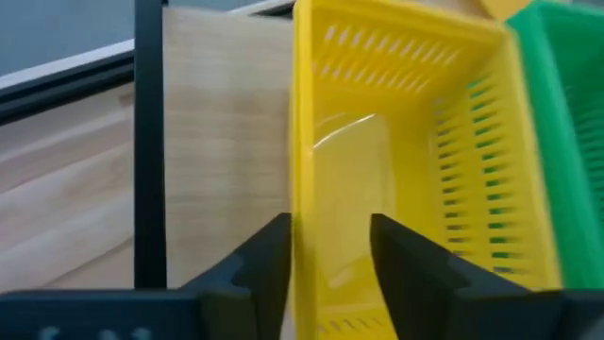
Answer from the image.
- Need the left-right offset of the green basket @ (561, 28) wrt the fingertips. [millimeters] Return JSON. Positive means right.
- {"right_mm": 130}
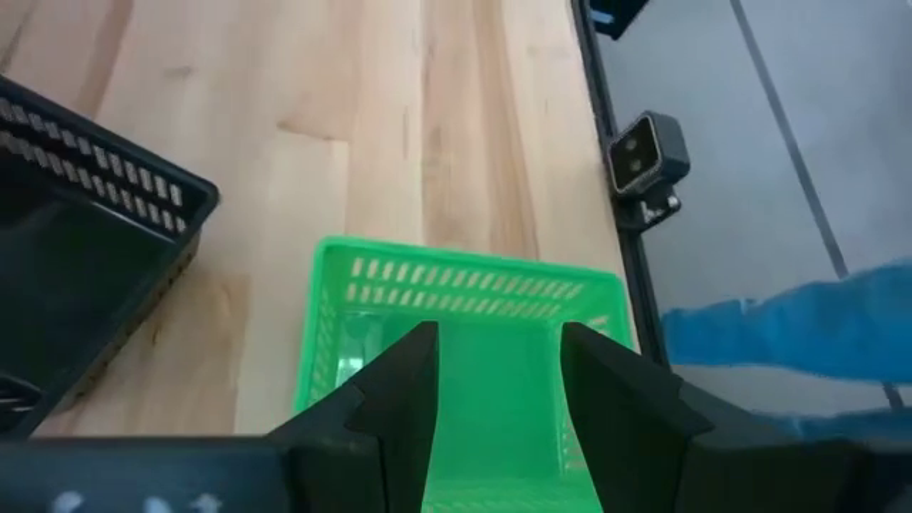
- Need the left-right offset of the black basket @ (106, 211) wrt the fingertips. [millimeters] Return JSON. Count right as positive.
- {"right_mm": -186}
